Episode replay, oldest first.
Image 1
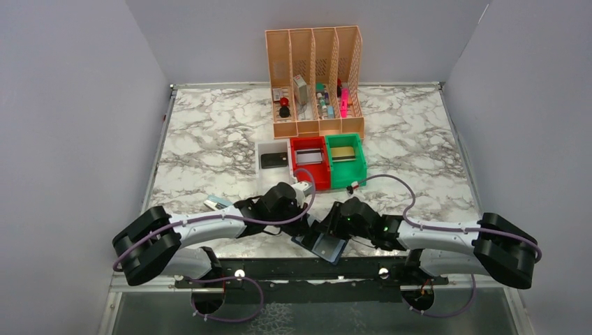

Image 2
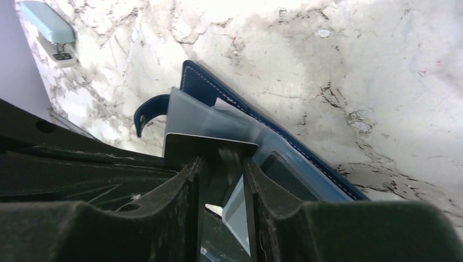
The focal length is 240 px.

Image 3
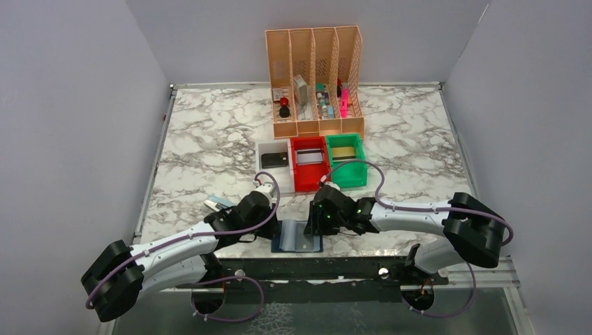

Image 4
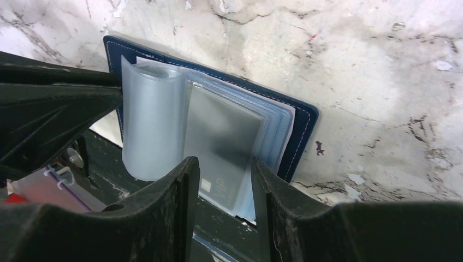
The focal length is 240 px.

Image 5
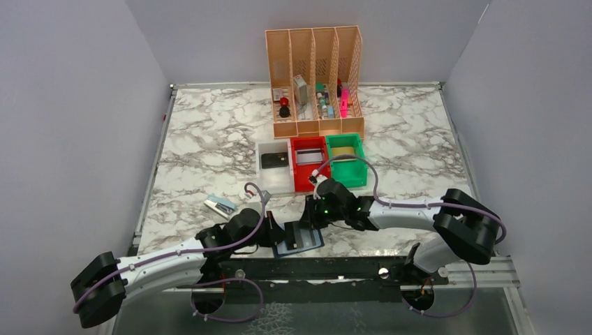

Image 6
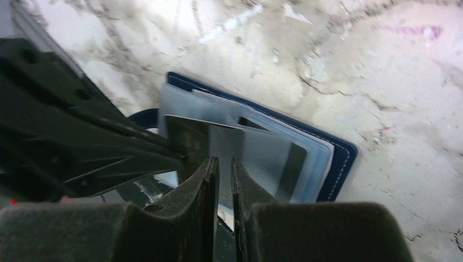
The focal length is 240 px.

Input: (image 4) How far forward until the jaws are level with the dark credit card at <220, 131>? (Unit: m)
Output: 0.021 m
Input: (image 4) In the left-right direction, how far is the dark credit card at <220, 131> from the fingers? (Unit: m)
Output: 0.003 m to the left
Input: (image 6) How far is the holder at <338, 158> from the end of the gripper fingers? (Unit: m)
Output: 0.068 m
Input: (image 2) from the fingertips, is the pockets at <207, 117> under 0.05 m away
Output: yes
